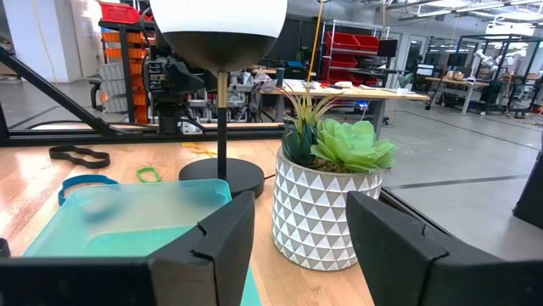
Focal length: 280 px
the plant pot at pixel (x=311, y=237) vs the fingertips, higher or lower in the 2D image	lower
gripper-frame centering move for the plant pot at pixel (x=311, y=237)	right by 3.1 cm, down by 13.6 cm
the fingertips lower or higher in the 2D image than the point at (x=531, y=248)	higher
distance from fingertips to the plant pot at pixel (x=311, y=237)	21.2 cm
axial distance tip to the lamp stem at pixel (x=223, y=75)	33.4 cm
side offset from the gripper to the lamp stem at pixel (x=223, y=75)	left by 8.7 cm
